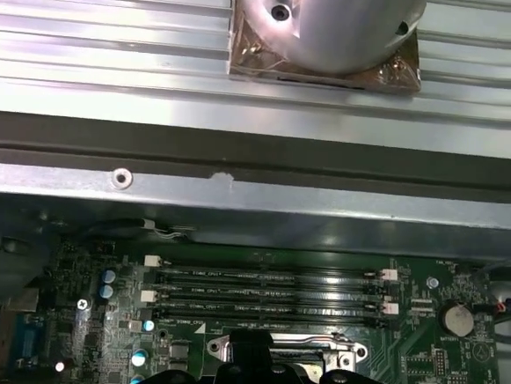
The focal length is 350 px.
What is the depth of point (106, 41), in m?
0.271
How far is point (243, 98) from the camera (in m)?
0.279
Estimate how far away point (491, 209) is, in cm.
8.8
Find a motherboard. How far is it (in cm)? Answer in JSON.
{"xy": [130, 311], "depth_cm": 21.7}
